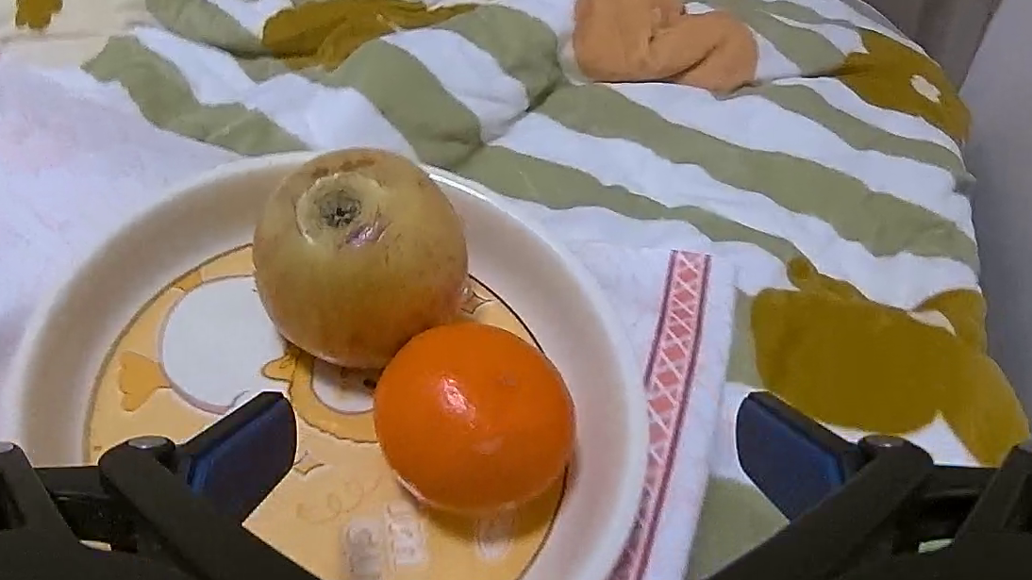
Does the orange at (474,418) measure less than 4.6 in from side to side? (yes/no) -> Yes.
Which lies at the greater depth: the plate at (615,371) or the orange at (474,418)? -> The plate.
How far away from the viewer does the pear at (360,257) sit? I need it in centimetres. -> About 20.1 cm.
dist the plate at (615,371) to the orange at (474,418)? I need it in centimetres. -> About 5.5 cm.
